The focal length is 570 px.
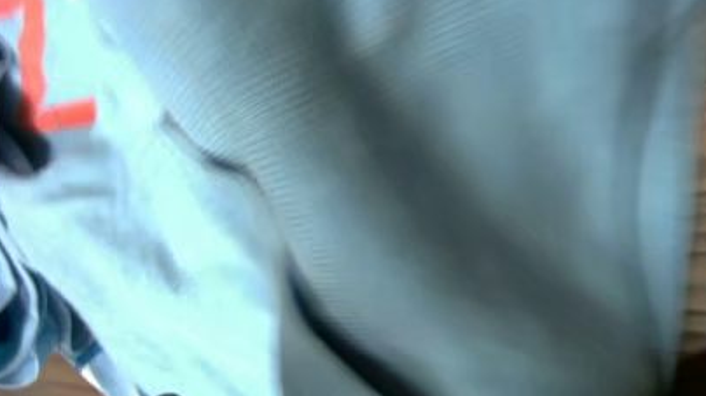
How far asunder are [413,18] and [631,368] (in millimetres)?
58

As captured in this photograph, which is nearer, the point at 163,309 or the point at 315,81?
the point at 315,81

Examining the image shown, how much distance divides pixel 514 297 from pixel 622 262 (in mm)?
17

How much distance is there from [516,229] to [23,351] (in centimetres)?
21.4

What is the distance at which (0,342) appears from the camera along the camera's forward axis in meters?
0.23

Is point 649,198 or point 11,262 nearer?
point 649,198

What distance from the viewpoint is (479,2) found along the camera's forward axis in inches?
2.62

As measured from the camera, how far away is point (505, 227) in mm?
78

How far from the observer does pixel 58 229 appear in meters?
0.16

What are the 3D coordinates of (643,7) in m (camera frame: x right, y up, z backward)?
(0.035, 0.023, -0.064)

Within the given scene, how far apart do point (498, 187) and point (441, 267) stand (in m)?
0.01

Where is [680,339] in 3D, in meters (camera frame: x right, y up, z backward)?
(0.051, -0.022, -0.082)

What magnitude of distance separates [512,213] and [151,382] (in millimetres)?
124

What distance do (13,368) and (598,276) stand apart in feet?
0.74

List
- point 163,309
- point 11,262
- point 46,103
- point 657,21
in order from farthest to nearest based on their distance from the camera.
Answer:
point 11,262 > point 46,103 > point 163,309 > point 657,21

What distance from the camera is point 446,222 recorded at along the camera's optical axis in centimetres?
7.7

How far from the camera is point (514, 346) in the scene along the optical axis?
0.08m

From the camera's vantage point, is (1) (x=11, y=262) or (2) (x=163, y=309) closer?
(2) (x=163, y=309)

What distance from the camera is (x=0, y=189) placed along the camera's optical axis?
18.2cm

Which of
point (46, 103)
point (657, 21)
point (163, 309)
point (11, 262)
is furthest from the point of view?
point (11, 262)

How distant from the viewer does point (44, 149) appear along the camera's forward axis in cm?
19.0

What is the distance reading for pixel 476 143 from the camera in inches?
2.94

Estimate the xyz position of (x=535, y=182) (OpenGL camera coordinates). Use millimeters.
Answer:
(25, 2, -76)
